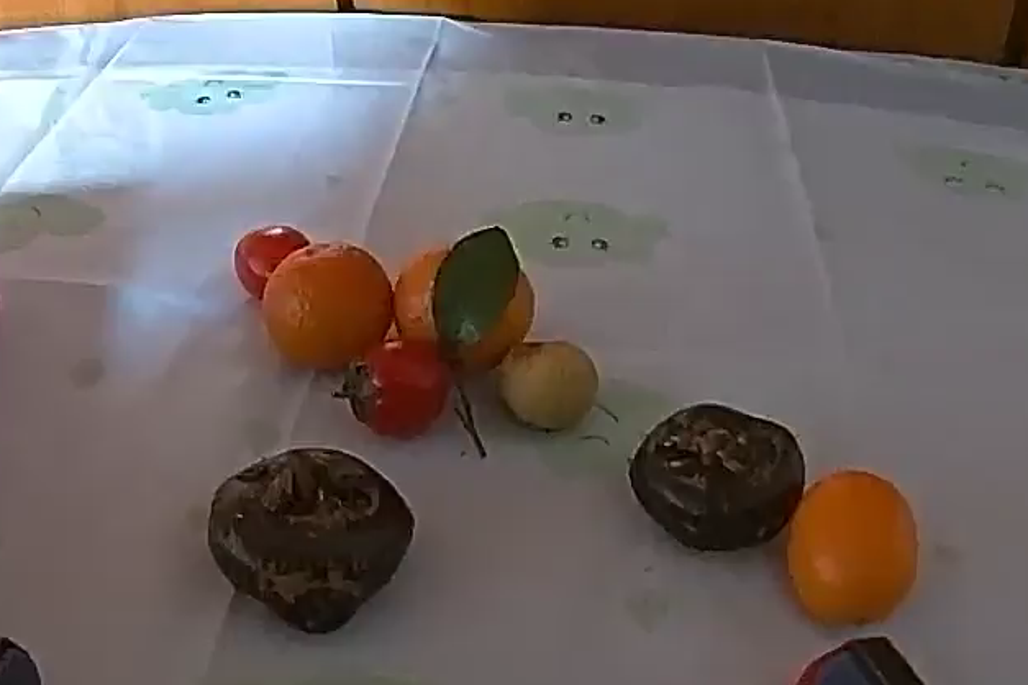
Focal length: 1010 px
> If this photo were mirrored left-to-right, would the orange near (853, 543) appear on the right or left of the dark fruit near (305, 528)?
left
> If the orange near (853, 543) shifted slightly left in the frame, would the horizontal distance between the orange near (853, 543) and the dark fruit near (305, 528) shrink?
yes
